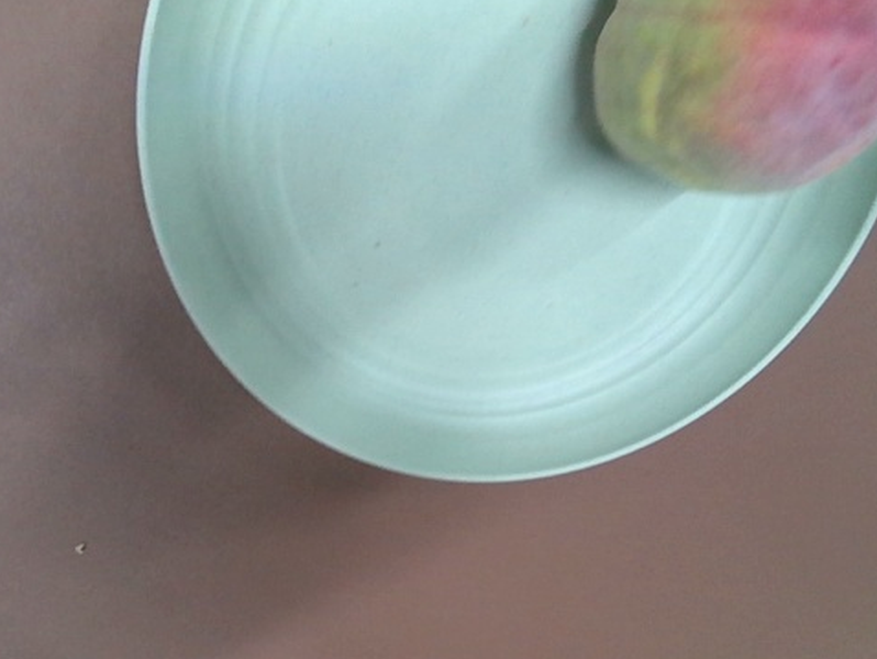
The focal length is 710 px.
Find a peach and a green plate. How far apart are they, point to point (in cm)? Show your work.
Peach: at (756, 76), depth: about 16.1 cm
Green plate: at (382, 261), depth: about 24.6 cm
Gap across the image: about 8.7 cm
Depth gap = 24.6 - 16.1 = 8.5 cm
Straight-line distance = sqrt(gap across the image^2 + depth gap^2) = sqrt(8.7^2 + 8.5^2) = 12.2 cm
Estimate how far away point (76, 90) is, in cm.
22.1
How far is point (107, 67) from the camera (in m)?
0.22
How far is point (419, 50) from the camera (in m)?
0.21
